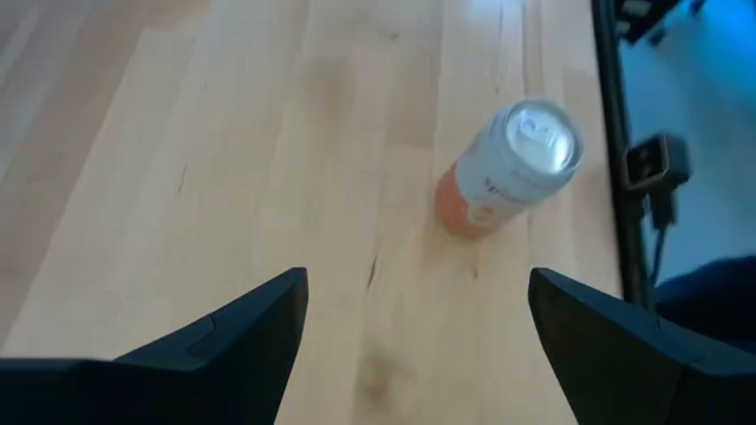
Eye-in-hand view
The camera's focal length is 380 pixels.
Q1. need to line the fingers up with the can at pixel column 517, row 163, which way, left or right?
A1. right

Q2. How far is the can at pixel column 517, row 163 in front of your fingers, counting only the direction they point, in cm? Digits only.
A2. 13.0

